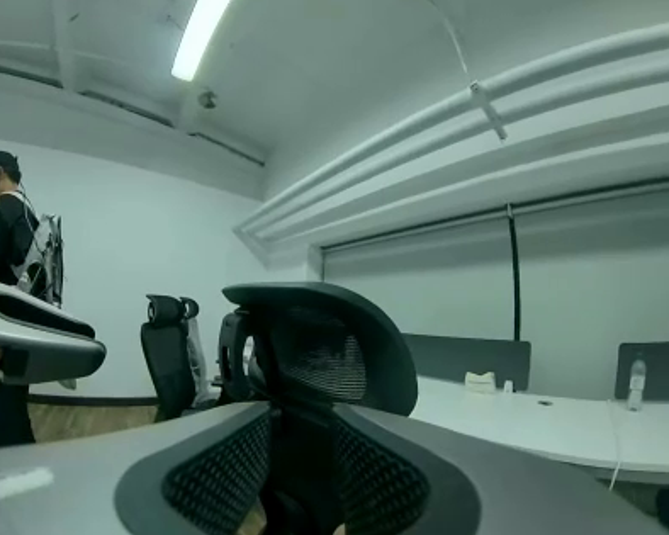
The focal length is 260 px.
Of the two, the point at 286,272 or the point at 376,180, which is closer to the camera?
the point at 376,180

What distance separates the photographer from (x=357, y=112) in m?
2.104

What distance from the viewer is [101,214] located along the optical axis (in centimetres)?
178.6

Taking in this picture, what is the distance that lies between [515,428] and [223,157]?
343.6cm

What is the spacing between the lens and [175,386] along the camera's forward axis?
107.8cm

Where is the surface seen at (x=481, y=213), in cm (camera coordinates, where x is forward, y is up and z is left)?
(150.7, 34.4, -91.8)

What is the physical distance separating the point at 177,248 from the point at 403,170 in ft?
7.076

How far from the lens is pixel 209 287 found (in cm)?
245.6

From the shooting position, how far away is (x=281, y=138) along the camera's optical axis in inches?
113.73

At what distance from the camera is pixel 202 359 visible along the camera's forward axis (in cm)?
162.7

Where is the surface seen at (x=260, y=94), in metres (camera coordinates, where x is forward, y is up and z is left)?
(2.246, 1.744, 0.694)

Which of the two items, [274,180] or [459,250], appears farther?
[274,180]

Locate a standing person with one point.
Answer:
(4,228)

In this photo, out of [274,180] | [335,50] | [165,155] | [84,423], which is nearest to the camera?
[84,423]

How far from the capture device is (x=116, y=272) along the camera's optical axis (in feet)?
5.977

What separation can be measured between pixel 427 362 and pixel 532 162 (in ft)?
4.023

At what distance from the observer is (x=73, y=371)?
0.352ft

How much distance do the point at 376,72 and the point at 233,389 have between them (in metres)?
2.544
